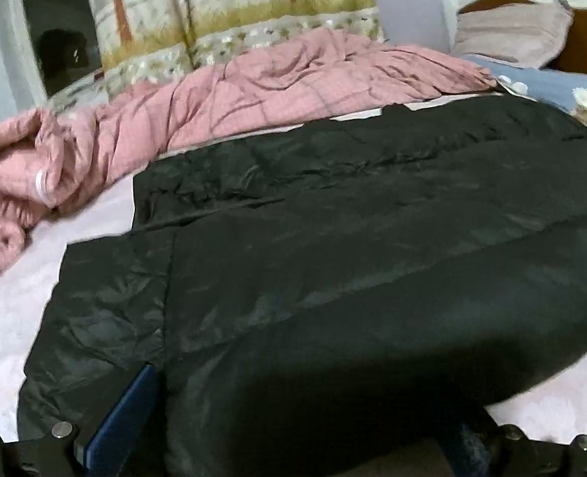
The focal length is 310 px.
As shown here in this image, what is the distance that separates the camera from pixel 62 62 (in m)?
1.093

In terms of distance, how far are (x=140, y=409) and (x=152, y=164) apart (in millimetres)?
258

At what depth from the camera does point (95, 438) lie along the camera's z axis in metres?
0.054

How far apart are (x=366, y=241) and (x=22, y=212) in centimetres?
67.6

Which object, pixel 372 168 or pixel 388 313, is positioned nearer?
pixel 388 313

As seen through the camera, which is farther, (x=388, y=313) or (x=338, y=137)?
(x=338, y=137)

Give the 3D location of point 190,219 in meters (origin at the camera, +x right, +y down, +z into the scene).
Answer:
(-0.065, -0.013, 0.189)

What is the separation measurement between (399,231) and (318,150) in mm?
149

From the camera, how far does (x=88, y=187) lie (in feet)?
1.654

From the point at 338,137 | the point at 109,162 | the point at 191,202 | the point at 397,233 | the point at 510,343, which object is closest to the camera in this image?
the point at 510,343

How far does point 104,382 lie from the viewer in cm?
10.0

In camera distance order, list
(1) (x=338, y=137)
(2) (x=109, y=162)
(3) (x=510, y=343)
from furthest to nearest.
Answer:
(2) (x=109, y=162), (1) (x=338, y=137), (3) (x=510, y=343)

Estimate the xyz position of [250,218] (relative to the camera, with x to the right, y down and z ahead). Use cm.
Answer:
(-2.2, -1.1, 16.1)

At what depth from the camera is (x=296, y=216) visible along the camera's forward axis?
15.1 centimetres

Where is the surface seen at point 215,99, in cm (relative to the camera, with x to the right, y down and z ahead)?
(-16.8, -31.2, 62.7)

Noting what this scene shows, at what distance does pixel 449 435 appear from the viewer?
0.065 metres

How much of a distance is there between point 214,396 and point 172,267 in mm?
76

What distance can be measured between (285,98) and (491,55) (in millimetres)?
708

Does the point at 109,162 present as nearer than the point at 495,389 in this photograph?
No

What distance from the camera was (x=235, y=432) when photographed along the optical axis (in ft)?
0.255

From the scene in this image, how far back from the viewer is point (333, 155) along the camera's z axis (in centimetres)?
23.2

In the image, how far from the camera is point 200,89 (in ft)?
2.128

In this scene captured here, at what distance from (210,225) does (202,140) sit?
1.664ft
